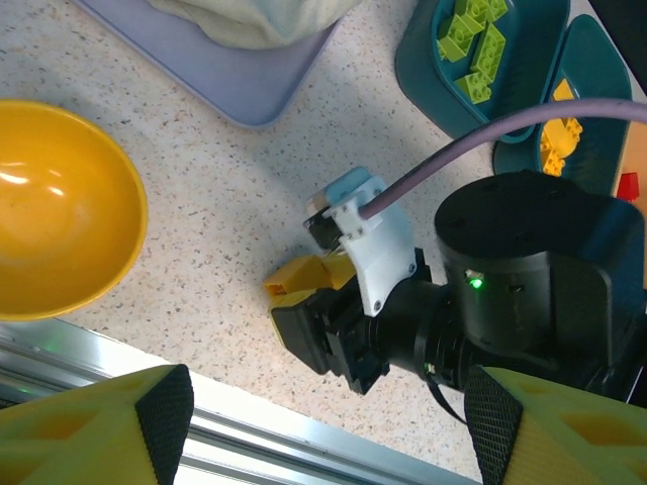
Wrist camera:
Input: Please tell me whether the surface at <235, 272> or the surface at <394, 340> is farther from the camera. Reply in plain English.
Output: The surface at <235, 272> is deeper.
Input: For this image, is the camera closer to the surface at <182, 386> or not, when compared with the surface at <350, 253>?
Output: yes
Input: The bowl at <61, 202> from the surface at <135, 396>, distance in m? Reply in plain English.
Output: It comes to 0.221 meters.
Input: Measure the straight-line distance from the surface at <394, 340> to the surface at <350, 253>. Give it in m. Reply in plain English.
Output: It comes to 0.058 meters.
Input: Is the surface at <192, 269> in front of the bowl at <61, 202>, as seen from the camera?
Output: no
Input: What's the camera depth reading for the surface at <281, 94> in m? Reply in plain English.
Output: 0.328 meters, roughly.
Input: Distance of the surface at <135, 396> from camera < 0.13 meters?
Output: yes
